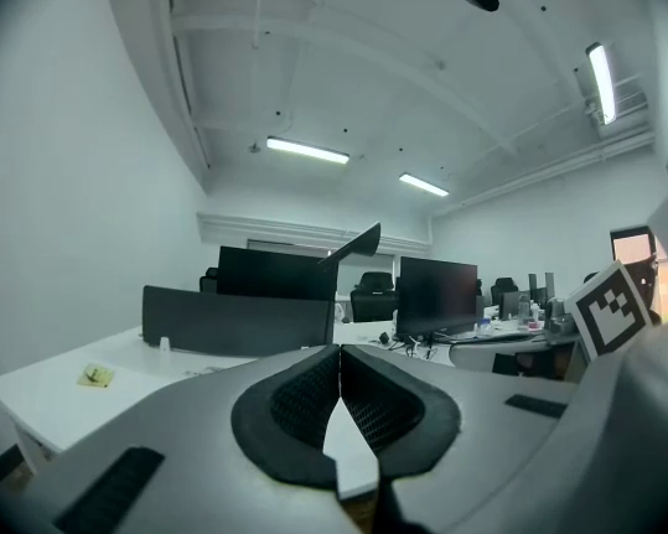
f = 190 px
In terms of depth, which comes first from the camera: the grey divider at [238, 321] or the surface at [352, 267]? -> Looks like the grey divider at [238, 321].
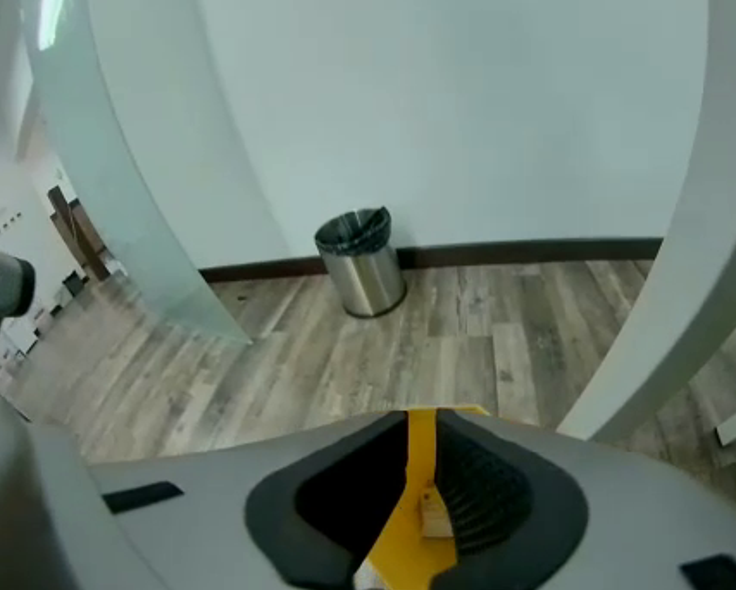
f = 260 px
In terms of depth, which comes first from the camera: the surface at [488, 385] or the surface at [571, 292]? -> Looks like the surface at [488, 385].
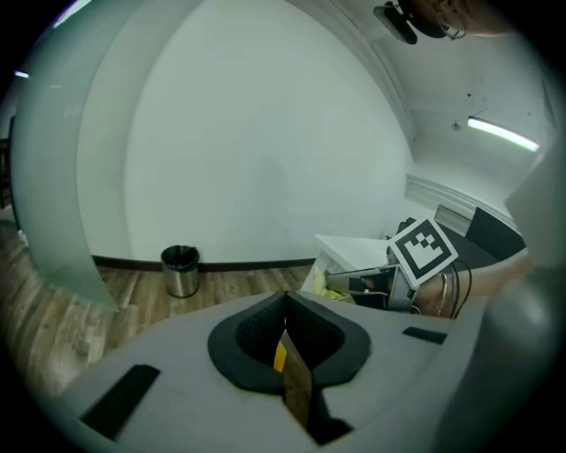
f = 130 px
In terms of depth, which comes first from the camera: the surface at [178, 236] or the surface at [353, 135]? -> Looks like the surface at [178, 236].
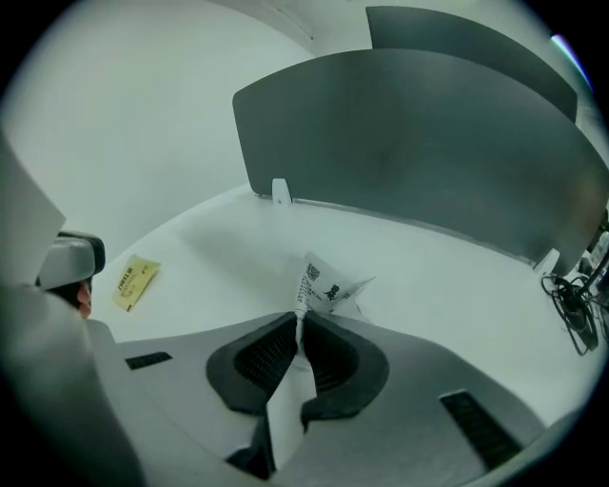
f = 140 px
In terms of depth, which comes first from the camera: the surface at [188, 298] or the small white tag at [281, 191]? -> Looks like the surface at [188, 298].
